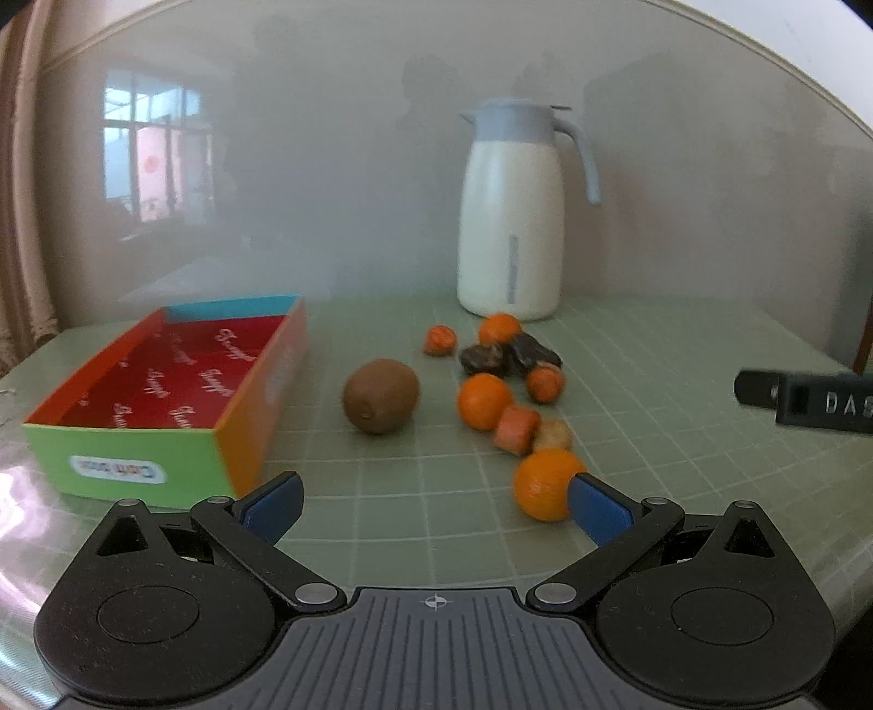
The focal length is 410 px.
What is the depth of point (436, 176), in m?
0.508
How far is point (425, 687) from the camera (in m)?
0.041
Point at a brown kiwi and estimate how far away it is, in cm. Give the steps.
Pixel: (381, 403)
Edges: (365, 433), (394, 360)
Size in the image = sqrt((394 - 365)**2 + (433 - 360)**2) = 79 px
True size ~ 5.3 cm
Depth = focal length * true size / size in the image = 410 * 5.3 / 79 = 27.5 cm
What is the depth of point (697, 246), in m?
0.564
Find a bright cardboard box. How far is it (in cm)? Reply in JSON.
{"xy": [163, 398], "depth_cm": 30.4}
